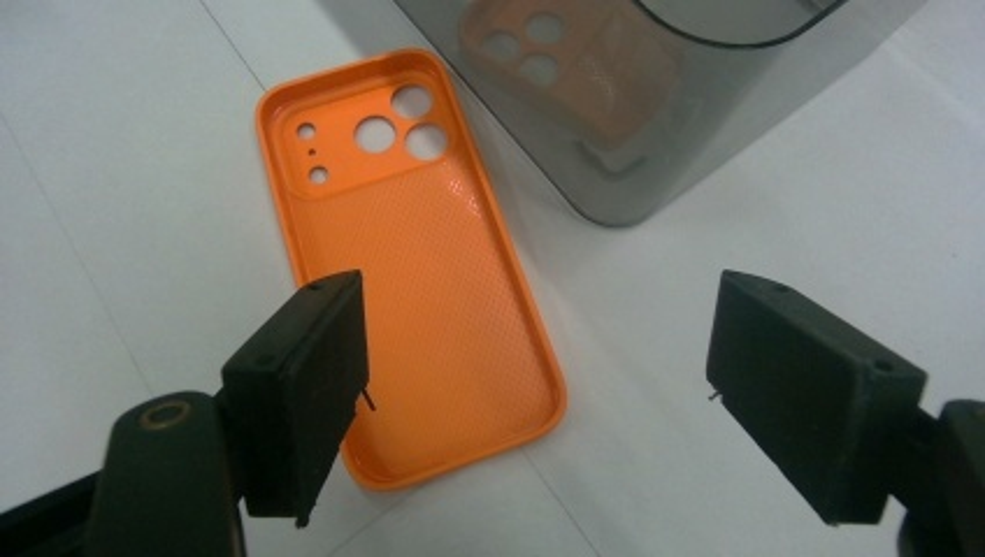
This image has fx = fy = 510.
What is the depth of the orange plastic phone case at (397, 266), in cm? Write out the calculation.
Real span ~ 15.6 cm
Endpoints: (327, 73), (469, 462)
Span in the image = sqrt((469 - 327)**2 + (462 - 73)**2) = 414 px
Depth = focal length * real span / span in the image = 510 * 15.6 / 414 = 19.2 cm
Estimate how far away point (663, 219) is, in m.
0.194
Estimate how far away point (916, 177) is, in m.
0.200
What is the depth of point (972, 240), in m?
0.193
